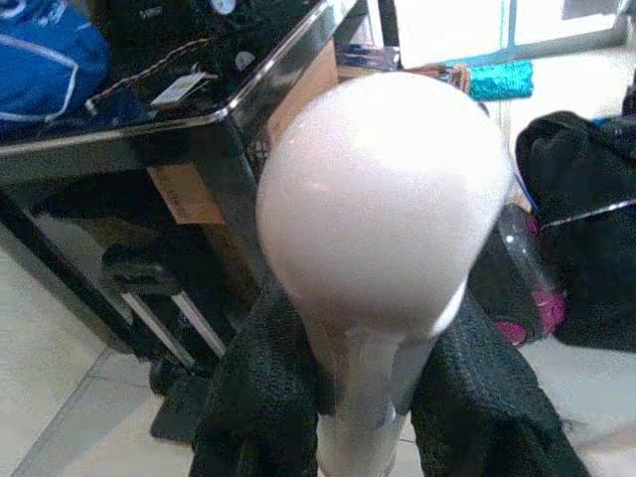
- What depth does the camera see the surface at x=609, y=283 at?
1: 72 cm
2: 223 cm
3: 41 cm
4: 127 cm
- 1: 72 cm
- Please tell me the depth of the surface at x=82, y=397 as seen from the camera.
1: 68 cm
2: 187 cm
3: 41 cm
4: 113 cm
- 4: 113 cm
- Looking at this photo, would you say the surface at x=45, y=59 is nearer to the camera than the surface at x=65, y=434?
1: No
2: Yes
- 2: Yes
